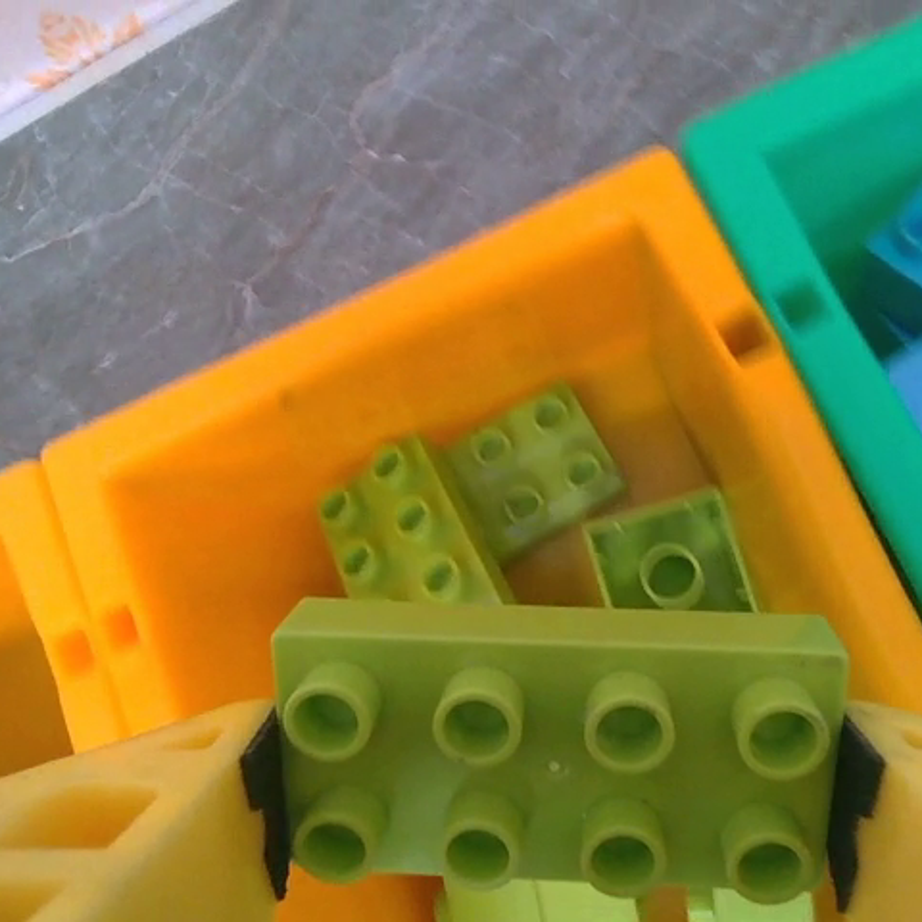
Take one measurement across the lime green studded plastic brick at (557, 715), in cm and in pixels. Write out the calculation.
True size ≈ 3.1 cm
Opposite edges: (552, 878), (561, 608)
Size in the image = √((561 − 552)² + (878 − 608)²) = 270 px
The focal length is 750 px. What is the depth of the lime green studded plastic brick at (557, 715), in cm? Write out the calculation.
Depth = focal length × true size ÷ size in the image = 750 × 3.1 ÷ 270 = 8.6 cm
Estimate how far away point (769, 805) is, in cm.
8.3
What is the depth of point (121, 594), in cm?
12.2
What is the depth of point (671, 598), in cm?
16.5
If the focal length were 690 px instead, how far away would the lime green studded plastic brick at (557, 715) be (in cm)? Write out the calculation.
Depth = focal length × true size ÷ size in the image = 690 × 3.1 ÷ 270 = 7.9 cm
